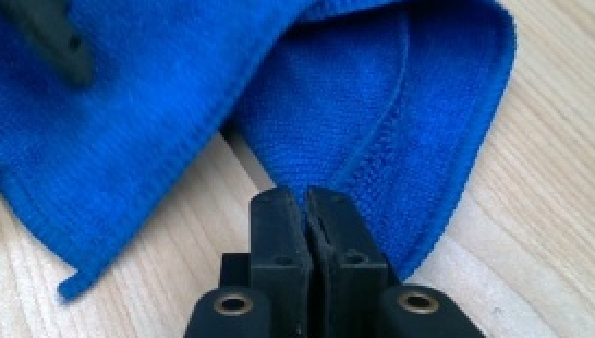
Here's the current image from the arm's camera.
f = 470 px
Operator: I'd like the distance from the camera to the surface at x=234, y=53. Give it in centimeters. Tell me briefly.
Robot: About 12.1 centimetres from the camera.
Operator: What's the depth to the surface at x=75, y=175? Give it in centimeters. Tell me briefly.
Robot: 10.4 centimetres.
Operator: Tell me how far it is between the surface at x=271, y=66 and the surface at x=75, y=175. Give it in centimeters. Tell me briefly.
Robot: It's about 5.6 centimetres.
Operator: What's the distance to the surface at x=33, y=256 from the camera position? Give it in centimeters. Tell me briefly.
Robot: It's about 11.4 centimetres away.
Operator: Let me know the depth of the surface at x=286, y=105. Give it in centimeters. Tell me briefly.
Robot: Depth: 12.2 centimetres.
